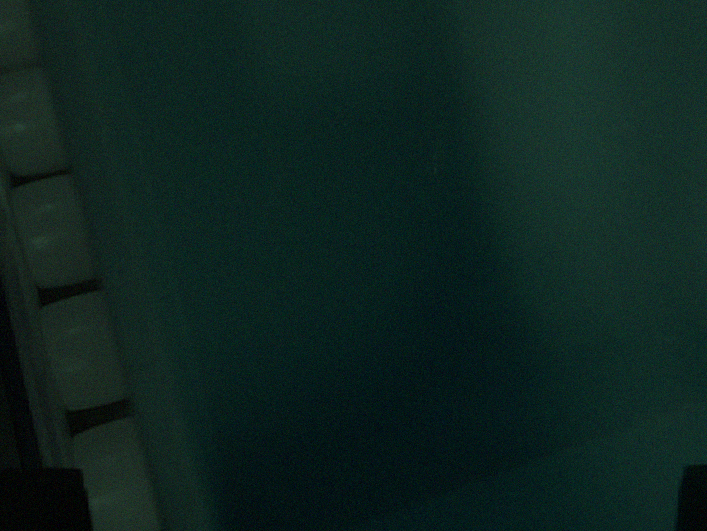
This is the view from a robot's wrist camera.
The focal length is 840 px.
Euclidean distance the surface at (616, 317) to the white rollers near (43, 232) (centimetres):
14.8
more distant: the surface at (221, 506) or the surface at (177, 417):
surface at (221, 506)
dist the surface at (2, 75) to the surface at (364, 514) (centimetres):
14.3
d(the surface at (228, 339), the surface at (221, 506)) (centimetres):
4.2
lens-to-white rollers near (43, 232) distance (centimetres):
21.1
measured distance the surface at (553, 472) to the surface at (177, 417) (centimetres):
12.9
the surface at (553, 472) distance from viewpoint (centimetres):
21.5
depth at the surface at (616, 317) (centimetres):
22.0
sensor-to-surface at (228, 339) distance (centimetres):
21.4
